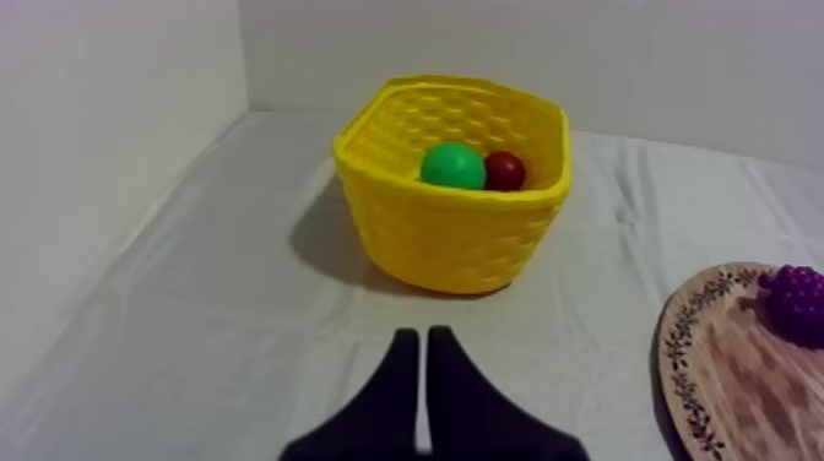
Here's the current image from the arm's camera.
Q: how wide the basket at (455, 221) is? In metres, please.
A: ~0.172 m.
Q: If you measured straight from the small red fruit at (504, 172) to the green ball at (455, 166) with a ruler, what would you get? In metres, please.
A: ~0.059 m.
